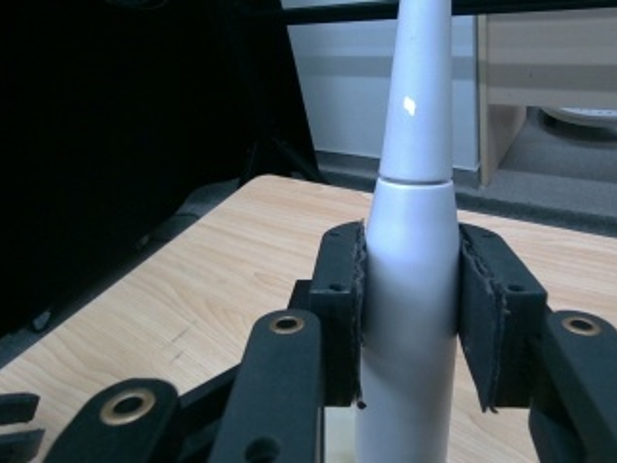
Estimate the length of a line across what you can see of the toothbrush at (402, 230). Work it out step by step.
True size: about 2.1 cm
Opposite edges: (365, 229), (457, 233)
Size in the image = sqrt((457 - 365)^2 + (233 - 229)^2) = 92 px
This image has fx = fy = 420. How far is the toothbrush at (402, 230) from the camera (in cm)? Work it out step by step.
Depth = focal length * true size / size in the image = 420 * 2.1 / 92 = 9.6 cm
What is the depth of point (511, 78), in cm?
121.9
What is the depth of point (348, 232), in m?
0.10
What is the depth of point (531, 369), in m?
0.07
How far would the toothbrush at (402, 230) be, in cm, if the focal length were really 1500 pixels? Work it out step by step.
Depth = focal length * true size / size in the image = 1500 * 2.1 / 92 = 34.2 cm
